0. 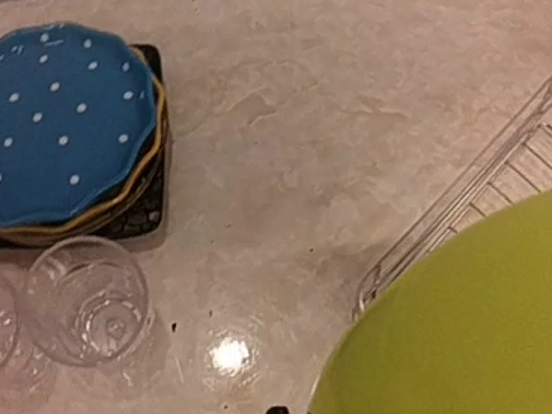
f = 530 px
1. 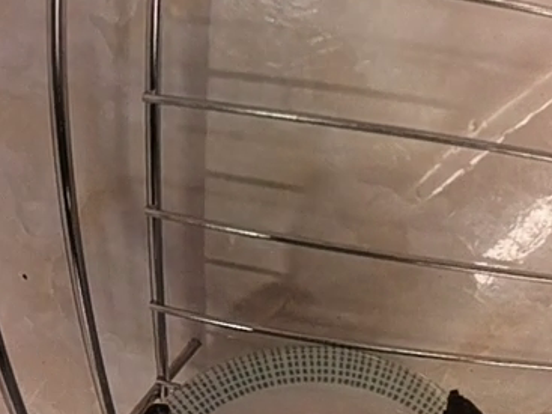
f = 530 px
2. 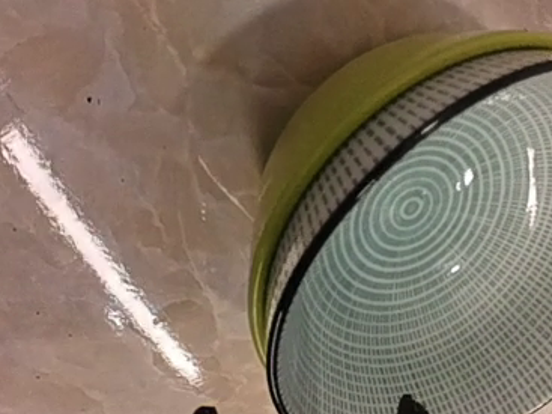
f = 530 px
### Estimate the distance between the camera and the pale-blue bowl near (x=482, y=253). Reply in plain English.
It's about 6.1 inches away.

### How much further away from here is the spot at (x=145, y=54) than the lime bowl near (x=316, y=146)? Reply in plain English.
1.3 inches farther.

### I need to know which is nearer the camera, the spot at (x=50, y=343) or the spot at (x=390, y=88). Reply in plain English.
Closer: the spot at (x=390, y=88)

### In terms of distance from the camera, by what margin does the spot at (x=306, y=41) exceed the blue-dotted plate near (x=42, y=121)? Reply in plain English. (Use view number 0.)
4.7 inches, approximately.

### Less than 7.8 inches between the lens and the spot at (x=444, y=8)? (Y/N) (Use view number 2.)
Y

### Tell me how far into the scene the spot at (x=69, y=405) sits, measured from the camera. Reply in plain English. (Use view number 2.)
7.2 inches from the camera.

